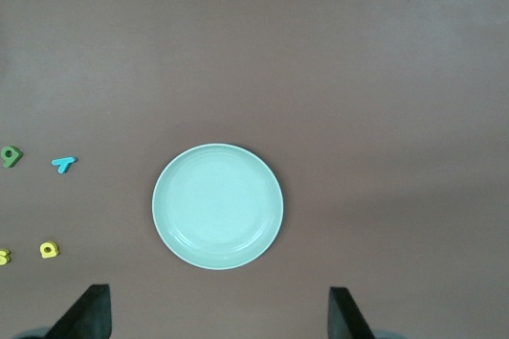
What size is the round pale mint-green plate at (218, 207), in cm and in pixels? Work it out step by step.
Physical size ~ 20.0 cm
Edge pixels: (152, 206), (283, 206)
Size in pixels = 283 - 152 = 131 px
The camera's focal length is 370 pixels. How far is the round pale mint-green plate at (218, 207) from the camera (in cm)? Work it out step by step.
Distance = focal length * physical size / size in pixels = 370 * 20.0 / 131 = 56.5 cm
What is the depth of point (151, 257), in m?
0.60
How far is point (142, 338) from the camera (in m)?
0.63
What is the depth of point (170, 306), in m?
0.62
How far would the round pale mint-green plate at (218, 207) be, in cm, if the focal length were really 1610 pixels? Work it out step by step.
Distance = focal length * physical size / size in pixels = 1610 * 20.0 / 131 = 245.8 cm
